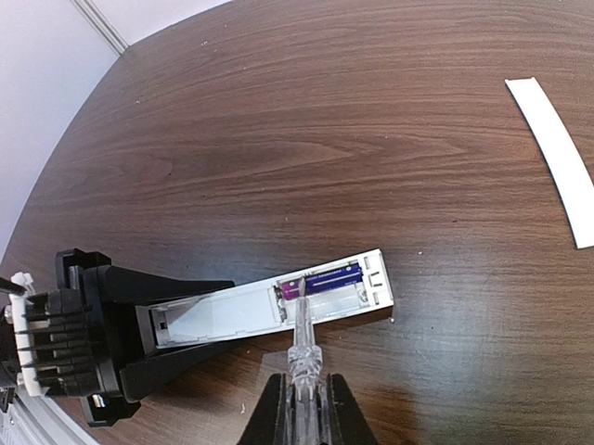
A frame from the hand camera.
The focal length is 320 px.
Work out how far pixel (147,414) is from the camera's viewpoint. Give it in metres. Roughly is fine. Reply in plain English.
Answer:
The z-distance from the camera to pixel (147,414) is 0.18 m.
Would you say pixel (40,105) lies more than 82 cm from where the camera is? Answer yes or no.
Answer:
no
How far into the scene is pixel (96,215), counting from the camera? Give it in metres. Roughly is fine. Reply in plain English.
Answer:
Pixel (96,215) appears at a camera distance of 0.31 m.
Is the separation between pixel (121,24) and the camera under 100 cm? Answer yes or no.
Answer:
yes
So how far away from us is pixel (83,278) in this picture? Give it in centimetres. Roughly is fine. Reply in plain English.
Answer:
The estimated depth of pixel (83,278) from the camera is 14 cm.
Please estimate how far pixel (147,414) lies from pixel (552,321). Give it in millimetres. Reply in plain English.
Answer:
The straight-line distance between pixel (147,414) and pixel (552,321) is 271 mm.
